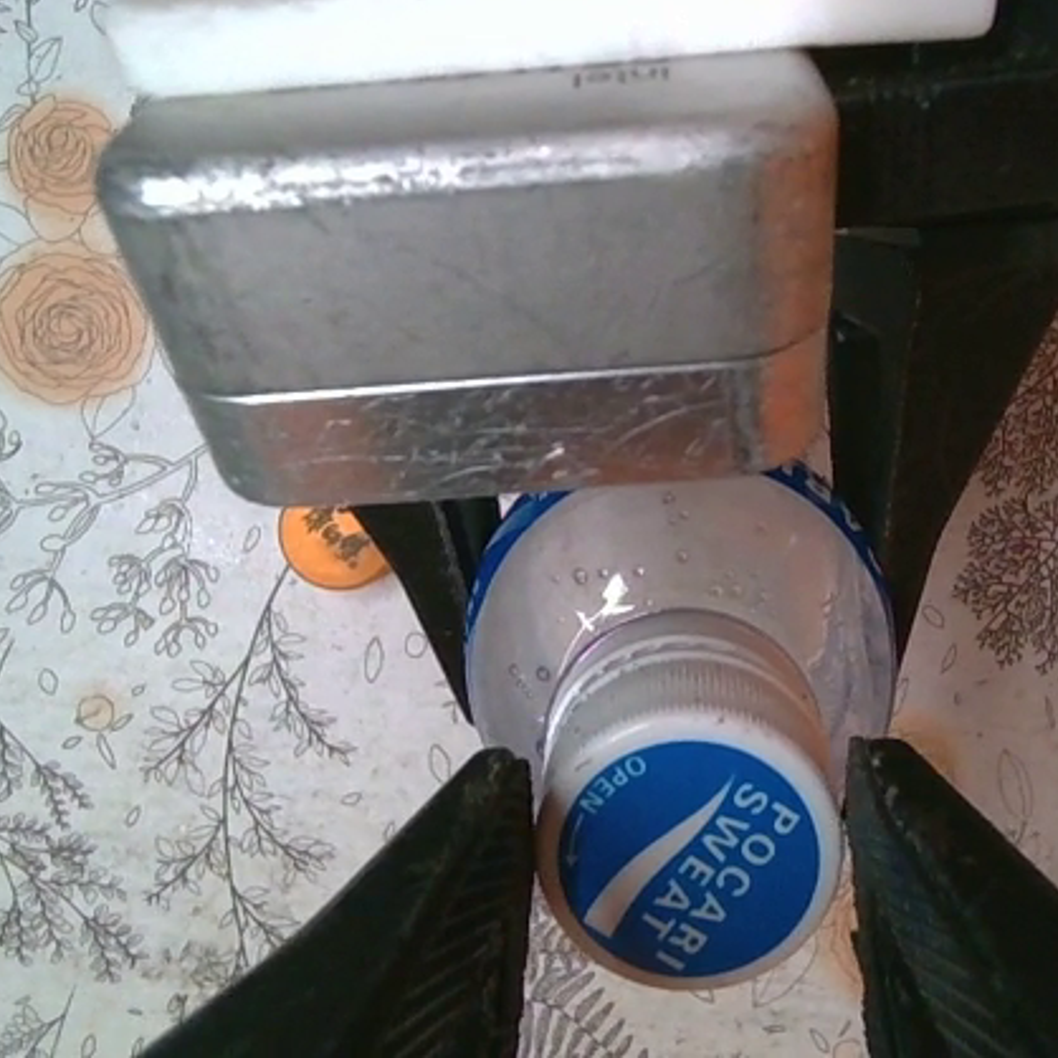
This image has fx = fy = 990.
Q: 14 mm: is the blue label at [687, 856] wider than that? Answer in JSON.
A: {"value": true}
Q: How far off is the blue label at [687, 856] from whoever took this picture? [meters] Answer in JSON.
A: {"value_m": 0.094}
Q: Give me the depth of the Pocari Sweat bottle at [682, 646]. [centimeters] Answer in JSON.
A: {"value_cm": 10.3}
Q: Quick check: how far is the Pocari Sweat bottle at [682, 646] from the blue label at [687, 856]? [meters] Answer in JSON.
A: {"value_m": 0.020}
